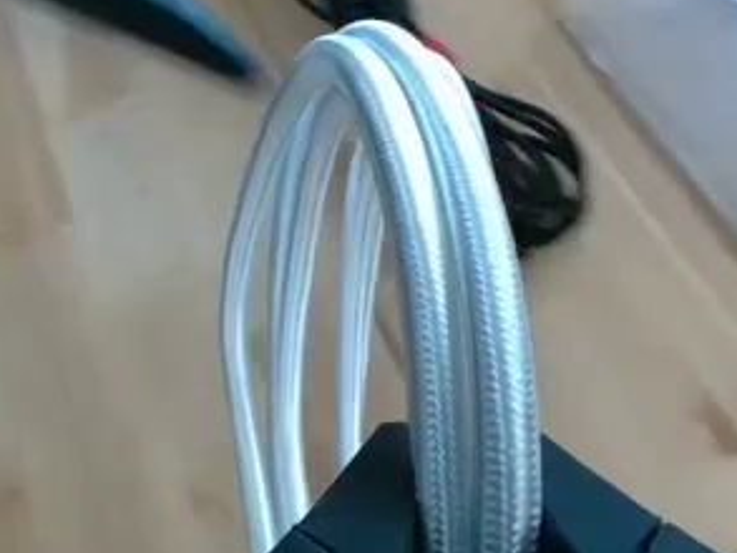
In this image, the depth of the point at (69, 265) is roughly 12.5 inches.
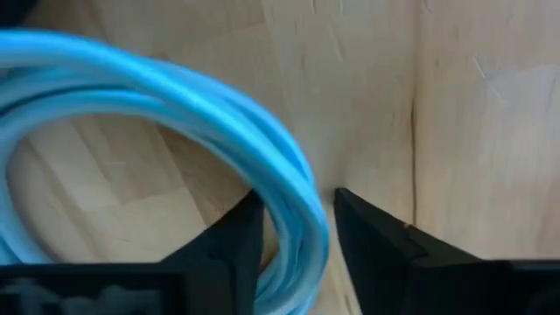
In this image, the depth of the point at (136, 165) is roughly 3.7 inches.
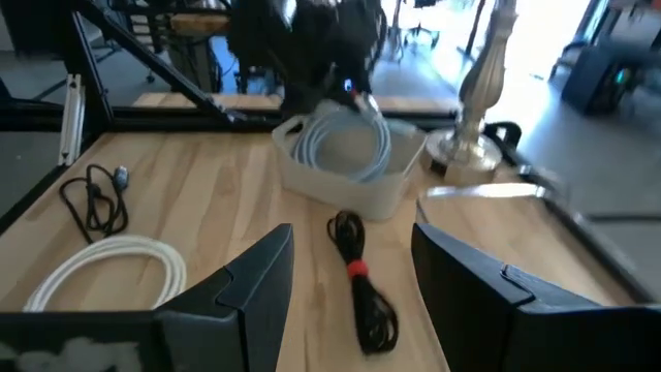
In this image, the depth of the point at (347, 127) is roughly 19.1 inches.
